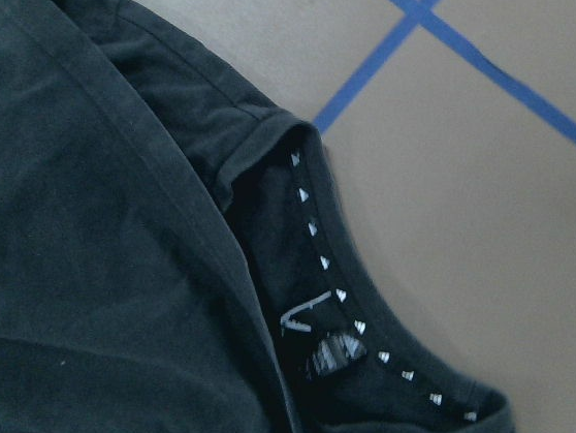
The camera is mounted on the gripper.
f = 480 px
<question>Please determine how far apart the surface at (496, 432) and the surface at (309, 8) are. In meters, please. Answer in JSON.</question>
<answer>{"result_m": 0.241}</answer>
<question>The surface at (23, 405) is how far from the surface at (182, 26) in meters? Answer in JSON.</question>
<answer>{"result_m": 0.225}</answer>
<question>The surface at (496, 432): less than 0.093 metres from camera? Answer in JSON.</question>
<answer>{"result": false}</answer>
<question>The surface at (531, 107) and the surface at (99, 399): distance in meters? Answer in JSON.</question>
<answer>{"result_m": 0.271}</answer>
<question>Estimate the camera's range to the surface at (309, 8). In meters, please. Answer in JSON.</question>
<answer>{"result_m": 0.269}</answer>
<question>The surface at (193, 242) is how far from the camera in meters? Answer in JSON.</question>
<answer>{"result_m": 0.248}</answer>
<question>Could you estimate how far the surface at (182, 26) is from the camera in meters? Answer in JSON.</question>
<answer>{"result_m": 0.282}</answer>
